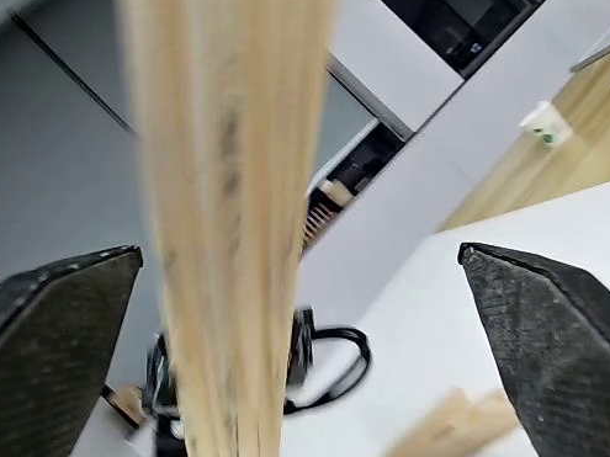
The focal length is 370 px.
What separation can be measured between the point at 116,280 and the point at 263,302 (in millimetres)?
43

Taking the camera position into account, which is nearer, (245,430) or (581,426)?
(581,426)

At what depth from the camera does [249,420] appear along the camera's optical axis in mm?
135

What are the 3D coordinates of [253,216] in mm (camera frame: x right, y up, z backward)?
(-14, 3, -100)

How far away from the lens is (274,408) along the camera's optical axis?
140mm

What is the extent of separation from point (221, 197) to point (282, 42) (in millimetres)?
39

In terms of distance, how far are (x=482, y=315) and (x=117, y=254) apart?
0.09 m

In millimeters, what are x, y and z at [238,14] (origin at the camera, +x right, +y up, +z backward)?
(-14, 44, -77)

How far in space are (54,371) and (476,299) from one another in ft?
0.30

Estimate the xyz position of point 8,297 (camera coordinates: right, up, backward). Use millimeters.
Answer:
(-50, -12, -61)

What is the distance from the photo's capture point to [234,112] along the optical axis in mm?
88

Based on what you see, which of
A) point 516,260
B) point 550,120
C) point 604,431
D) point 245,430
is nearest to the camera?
point 604,431

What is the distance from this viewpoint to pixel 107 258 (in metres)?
0.08

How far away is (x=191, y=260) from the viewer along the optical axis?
0.10 meters

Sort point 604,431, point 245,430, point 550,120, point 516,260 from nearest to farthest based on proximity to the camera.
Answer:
point 604,431 → point 516,260 → point 245,430 → point 550,120

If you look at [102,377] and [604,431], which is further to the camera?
[102,377]

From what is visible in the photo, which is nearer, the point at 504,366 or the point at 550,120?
the point at 504,366

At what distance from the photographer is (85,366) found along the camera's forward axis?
7.2cm

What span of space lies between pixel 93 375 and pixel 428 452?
40.4cm

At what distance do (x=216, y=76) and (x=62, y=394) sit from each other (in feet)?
0.23

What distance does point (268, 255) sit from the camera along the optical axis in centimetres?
10.7

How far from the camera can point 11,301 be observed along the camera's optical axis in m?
0.06

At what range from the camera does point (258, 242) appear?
0.10 m
